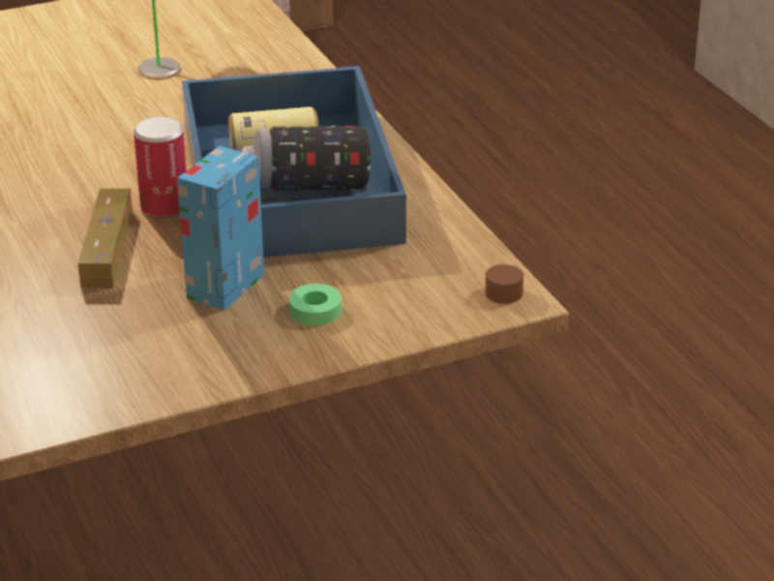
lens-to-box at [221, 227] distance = 2.21 m.
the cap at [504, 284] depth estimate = 2.26 m.
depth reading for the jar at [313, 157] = 2.36 m.
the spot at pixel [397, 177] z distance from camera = 2.40 m.
